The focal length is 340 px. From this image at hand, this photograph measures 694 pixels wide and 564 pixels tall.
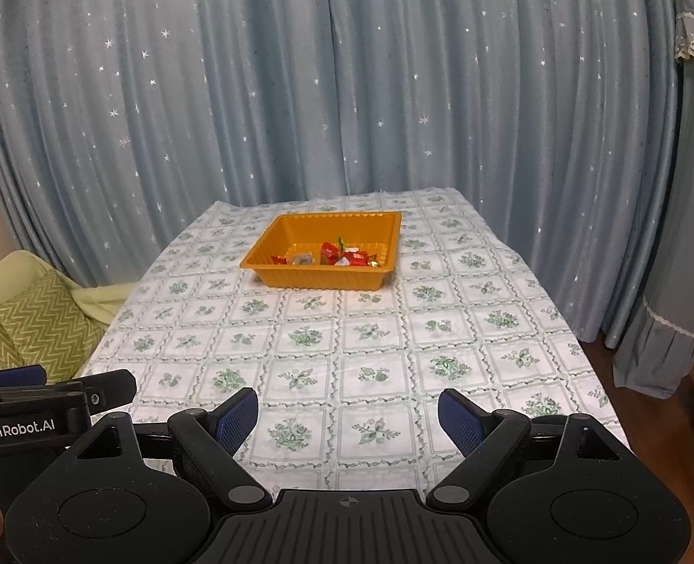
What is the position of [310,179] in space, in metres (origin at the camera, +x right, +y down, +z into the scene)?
(-0.112, -0.315, 1.035)

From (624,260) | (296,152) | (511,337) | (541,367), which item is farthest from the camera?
(624,260)

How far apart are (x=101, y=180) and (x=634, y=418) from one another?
229.6cm

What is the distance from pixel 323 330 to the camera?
1.746 feet

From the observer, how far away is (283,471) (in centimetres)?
33.2

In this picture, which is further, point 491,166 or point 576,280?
point 576,280

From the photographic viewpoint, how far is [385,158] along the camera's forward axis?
3.442ft

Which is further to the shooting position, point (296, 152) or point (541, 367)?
point (296, 152)

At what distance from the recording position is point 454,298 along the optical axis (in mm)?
559

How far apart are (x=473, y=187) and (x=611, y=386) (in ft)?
3.43

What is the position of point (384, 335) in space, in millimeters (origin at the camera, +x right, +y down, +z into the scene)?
(55, 77, 505)

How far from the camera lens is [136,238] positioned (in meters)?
1.14

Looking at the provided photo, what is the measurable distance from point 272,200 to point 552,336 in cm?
93.9

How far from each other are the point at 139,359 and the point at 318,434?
35.1 cm

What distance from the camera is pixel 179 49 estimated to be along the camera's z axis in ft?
2.63

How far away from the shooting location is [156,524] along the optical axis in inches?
1.62

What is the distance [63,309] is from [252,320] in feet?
3.34

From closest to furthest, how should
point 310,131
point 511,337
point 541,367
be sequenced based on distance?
1. point 541,367
2. point 511,337
3. point 310,131

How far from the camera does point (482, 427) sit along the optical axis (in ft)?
0.30

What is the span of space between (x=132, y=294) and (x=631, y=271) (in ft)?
5.69

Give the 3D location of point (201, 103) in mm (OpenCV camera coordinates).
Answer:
(-442, -557, 909)

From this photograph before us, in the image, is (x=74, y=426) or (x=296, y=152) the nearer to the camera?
(x=74, y=426)

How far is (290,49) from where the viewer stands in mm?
827
